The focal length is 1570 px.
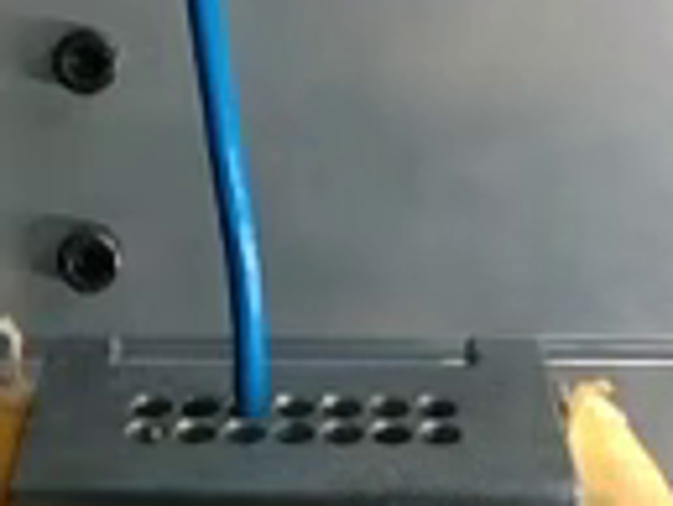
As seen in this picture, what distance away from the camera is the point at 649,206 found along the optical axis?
0.795 feet

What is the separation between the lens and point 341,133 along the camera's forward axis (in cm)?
23.8

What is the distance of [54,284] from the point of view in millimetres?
241

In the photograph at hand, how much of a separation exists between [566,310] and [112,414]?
0.446 ft

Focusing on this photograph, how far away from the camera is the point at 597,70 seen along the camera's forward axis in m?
0.237

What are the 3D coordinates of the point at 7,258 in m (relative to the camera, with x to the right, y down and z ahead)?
(-0.051, 0.001, 0.240)

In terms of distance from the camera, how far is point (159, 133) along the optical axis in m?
0.237

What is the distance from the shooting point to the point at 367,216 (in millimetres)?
241

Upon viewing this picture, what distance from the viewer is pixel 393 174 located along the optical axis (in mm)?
240

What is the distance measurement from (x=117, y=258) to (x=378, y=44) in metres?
0.051

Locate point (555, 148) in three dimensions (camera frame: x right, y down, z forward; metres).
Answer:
(0.033, -0.016, 0.240)

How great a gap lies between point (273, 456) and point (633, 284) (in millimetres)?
139

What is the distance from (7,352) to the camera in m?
0.243

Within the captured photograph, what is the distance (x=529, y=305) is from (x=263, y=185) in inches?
1.79

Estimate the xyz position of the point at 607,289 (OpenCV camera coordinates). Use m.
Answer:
(0.042, 0.006, 0.245)

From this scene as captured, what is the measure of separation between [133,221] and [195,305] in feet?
0.053

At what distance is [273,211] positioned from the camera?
0.788 ft
